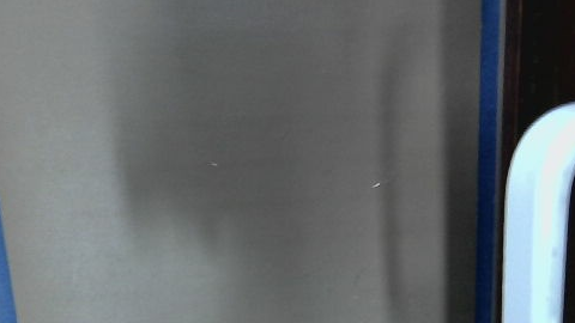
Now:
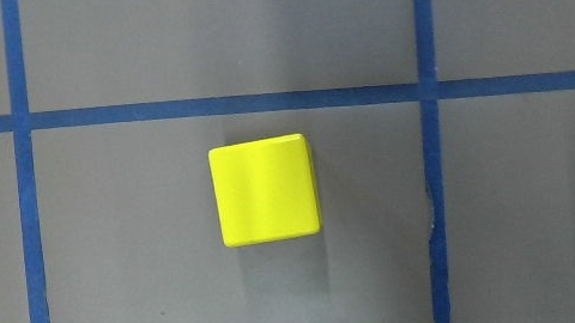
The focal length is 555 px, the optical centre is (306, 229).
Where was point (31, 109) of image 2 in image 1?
out of view
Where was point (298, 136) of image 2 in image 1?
out of view
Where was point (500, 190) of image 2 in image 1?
[47, 10]
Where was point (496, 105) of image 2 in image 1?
out of view
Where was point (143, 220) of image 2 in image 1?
out of view
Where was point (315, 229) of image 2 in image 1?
out of view
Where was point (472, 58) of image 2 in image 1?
out of view
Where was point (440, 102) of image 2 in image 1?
out of view
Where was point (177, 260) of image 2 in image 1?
out of view
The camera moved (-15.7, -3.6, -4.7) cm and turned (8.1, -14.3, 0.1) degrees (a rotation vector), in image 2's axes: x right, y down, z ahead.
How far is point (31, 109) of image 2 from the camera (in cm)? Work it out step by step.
Same point in image 1: out of view, so can't triangulate
Depth ≈ 32.8 cm
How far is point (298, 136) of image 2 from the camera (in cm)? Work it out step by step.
Same point in image 1: out of view, so can't triangulate
Depth ≈ 27.2 cm
